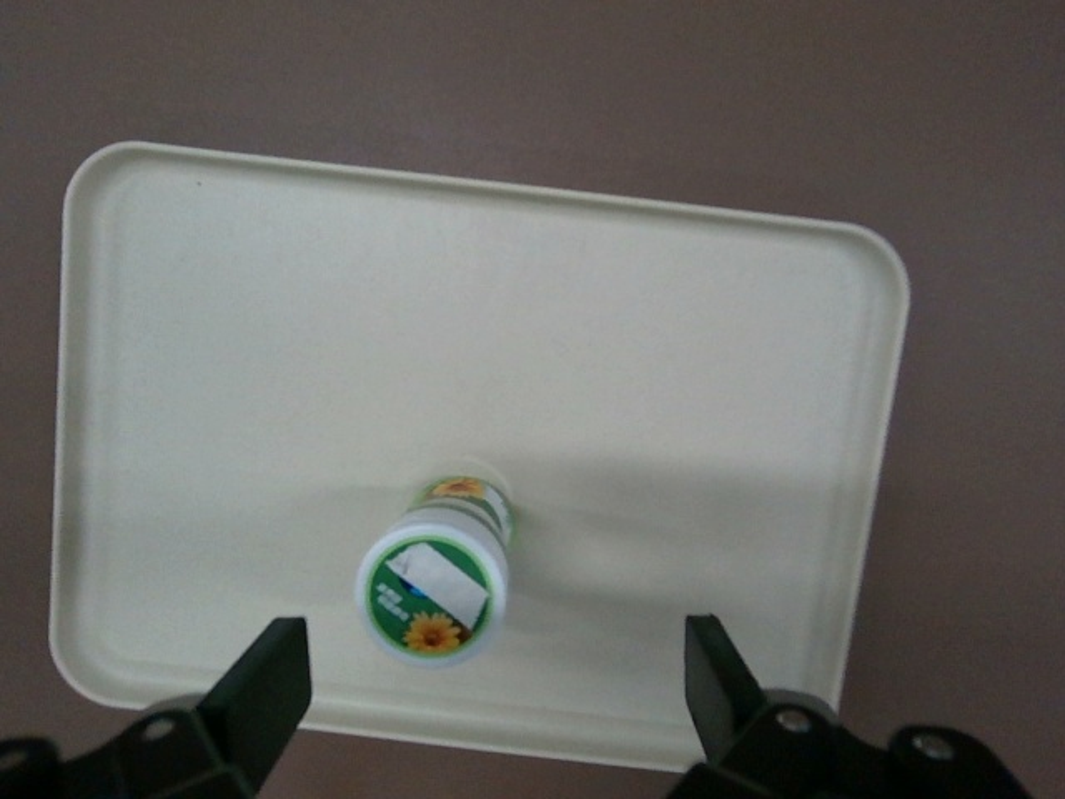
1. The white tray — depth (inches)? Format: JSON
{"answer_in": 12}
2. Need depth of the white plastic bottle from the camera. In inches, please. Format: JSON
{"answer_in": 8}
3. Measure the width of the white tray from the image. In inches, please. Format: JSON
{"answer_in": 11}
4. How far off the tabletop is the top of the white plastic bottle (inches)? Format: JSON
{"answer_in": 4}
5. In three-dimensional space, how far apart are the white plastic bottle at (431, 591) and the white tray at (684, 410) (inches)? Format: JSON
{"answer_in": 6}
